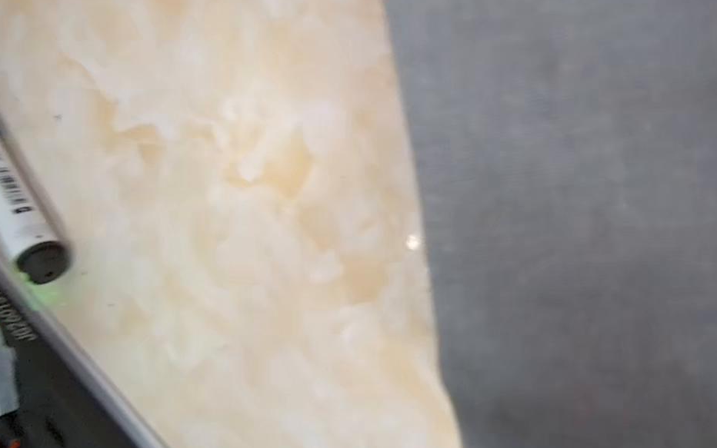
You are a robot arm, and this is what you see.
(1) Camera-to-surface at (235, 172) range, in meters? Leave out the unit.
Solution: 0.168
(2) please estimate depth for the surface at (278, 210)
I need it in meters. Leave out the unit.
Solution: 0.160
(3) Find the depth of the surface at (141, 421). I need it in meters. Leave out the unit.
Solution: 0.211
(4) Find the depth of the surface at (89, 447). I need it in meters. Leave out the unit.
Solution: 0.211
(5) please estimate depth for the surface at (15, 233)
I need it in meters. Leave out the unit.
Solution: 0.213
